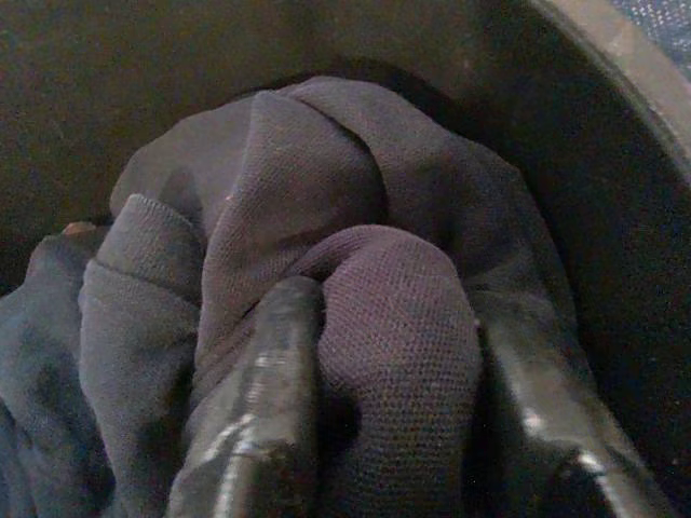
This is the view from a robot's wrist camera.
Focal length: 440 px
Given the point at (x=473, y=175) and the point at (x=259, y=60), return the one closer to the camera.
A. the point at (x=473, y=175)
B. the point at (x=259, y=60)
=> A. the point at (x=473, y=175)
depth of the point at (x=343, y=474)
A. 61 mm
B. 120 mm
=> A. 61 mm
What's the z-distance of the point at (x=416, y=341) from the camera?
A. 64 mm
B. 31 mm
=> A. 64 mm
